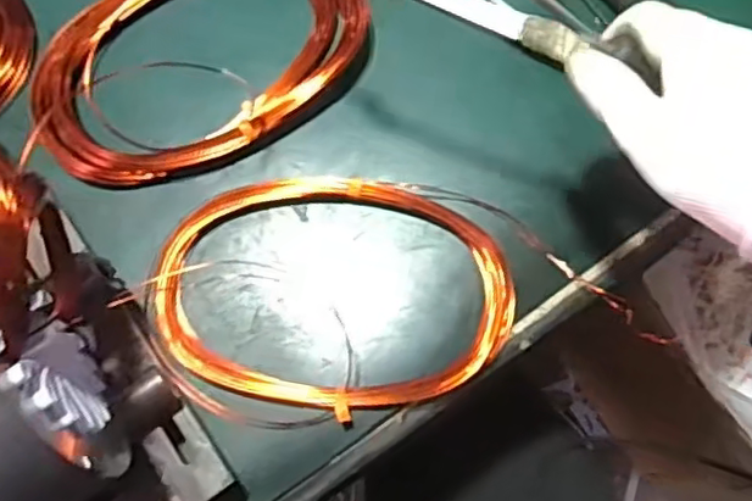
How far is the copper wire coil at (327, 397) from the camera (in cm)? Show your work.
Endpoints: (148, 300), (517, 300)
Actual size ≈ 21.7 cm
Apparent size = 517 − 148 = 369 px
Focal length ≈ 750 px
Depth = focal length × actual size ÷ apparent size = 750 × 21.7 ÷ 369 = 44.1 cm
